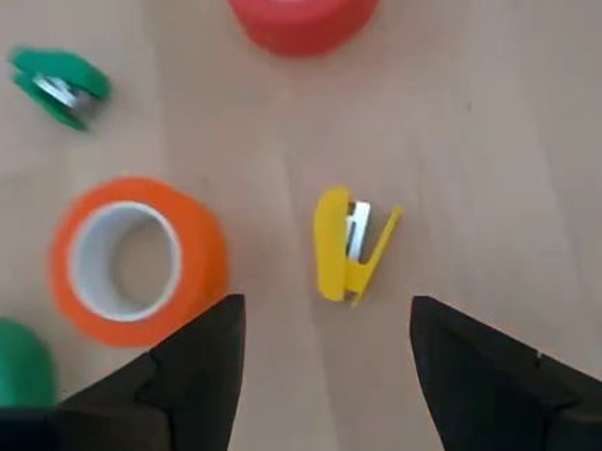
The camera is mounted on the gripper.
Query: If horizontal pixel positions are counted from the image's right edge, is the orange tape roll @ (138, 260)'s value smaller or larger than the gripper's?
Result: Larger.
Query: If this photo were rotated a quarter turn counterclockwise, would the small yellow stapler @ (348, 247) end up below or above the orange tape roll @ (138, 260)?
Result: Above.
